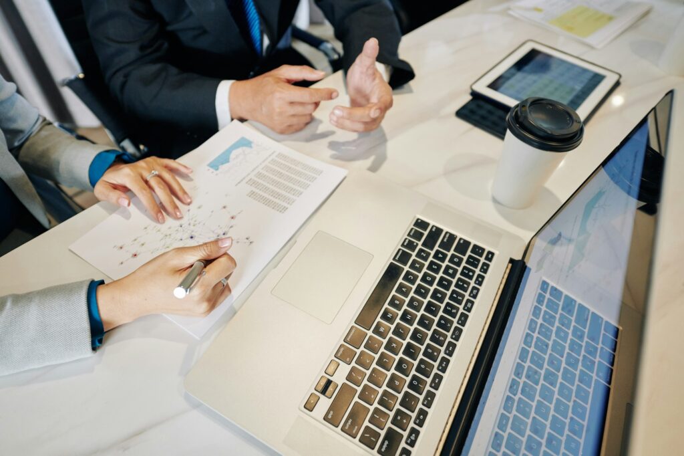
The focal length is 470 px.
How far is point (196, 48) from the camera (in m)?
0.846
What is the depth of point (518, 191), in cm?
55.2
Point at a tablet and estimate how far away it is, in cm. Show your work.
Pixel: (547, 79)
Edges: (480, 77), (617, 84)
Size in the image = sqrt((617 - 480)^2 + (84 - 77)^2) = 137 px
Real size ≈ 20.9 cm
Distance from the camera = focal length * real size / size in the image = 470 * 20.9 / 137 = 71.7 cm
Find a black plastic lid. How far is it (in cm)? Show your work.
Pixel: (546, 124)
Edges: (508, 114), (583, 136)
Size in the image = sqrt((583 - 508)^2 + (136 - 114)^2) = 78 px
Real size ≈ 8.1 cm
Distance from the camera = focal length * real size / size in the image = 470 * 8.1 / 78 = 48.8 cm
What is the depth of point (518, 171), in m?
0.529
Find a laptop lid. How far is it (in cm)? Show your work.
Pixel: (582, 315)
Edges: (503, 452), (672, 93)
Size in the image = sqrt((672 - 503)^2 + (452 - 93)^2) = 397 px
Real size ≈ 36.9 cm
Distance from the camera = focal length * real size / size in the image = 470 * 36.9 / 397 = 43.7 cm
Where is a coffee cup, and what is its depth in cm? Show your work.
Pixel: (534, 149)
Edges: (503, 204), (559, 103)
Size in the image = sqrt((559 - 503)^2 + (204 - 103)^2) = 115 px
Real size ≈ 12.4 cm
Distance from the camera = focal length * real size / size in the image = 470 * 12.4 / 115 = 50.7 cm
